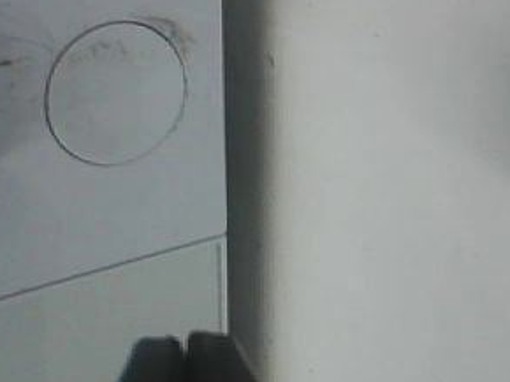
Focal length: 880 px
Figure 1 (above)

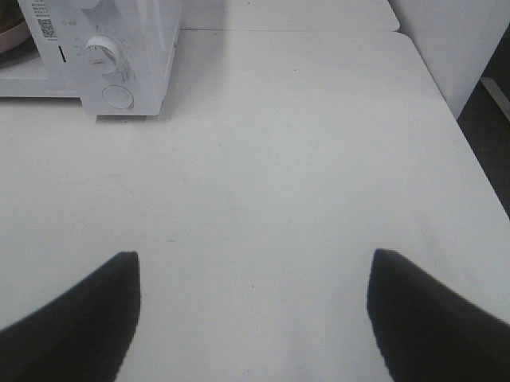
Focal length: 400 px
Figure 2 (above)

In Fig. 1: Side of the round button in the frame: left.
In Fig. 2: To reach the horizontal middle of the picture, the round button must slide right.
